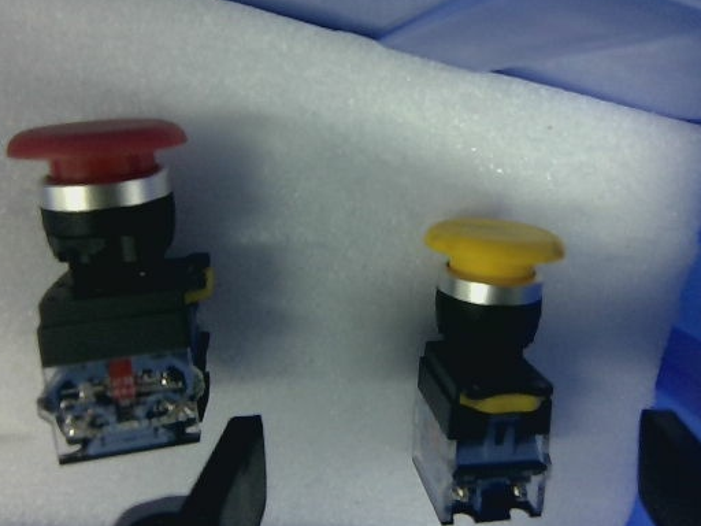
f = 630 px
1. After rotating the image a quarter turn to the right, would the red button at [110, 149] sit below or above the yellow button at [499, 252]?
above
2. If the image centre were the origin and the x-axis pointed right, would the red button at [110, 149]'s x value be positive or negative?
negative
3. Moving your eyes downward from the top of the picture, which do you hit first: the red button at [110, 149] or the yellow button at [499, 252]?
the red button
